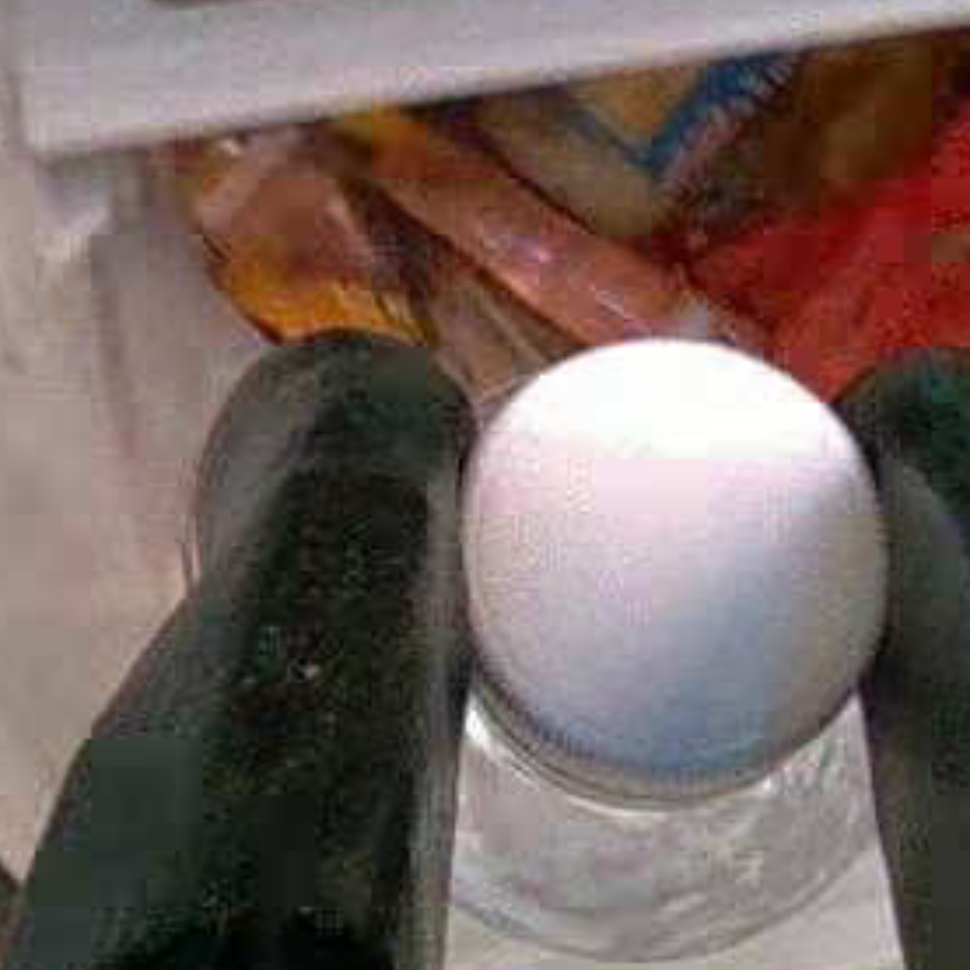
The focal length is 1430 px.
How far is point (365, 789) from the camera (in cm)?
6.0
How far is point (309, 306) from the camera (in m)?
0.43
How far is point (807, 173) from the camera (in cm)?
49.1
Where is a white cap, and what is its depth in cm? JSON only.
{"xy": [674, 520], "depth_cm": 8.6}
